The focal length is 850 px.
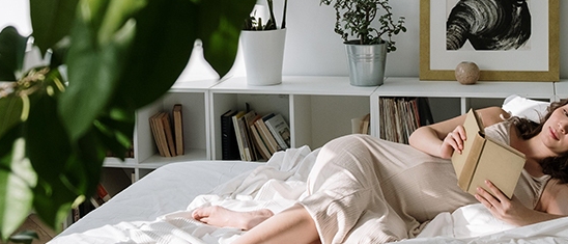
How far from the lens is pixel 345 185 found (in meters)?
2.28

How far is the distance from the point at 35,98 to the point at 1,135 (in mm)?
26

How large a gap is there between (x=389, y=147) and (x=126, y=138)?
7.57ft

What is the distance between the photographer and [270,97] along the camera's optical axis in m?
3.91

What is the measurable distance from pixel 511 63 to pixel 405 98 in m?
0.50

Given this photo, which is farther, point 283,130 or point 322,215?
point 283,130

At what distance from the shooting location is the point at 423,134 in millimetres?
2604

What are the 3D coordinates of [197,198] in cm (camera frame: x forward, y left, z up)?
(248, 25, -22)

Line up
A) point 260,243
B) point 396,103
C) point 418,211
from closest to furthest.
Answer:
point 260,243 < point 418,211 < point 396,103

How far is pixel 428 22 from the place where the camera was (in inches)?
143

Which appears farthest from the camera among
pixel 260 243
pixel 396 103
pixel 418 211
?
pixel 396 103

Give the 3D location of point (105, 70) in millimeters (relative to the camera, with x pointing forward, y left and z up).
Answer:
(259, 54, 16)

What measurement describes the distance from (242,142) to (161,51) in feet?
11.1

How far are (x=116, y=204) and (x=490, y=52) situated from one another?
182 centimetres

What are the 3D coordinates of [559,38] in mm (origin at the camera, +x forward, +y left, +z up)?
(3545, -1153, 347)

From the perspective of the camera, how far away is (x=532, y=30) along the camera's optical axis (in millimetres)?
3551

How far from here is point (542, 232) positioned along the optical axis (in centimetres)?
213

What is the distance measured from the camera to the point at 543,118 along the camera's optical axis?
2614mm

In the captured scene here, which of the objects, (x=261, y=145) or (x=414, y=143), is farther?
(x=261, y=145)

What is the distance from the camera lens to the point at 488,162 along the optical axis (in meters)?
2.19

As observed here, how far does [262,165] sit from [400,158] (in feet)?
1.69

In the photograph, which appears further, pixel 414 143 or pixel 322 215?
pixel 414 143

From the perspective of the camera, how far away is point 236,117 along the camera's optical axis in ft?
11.9
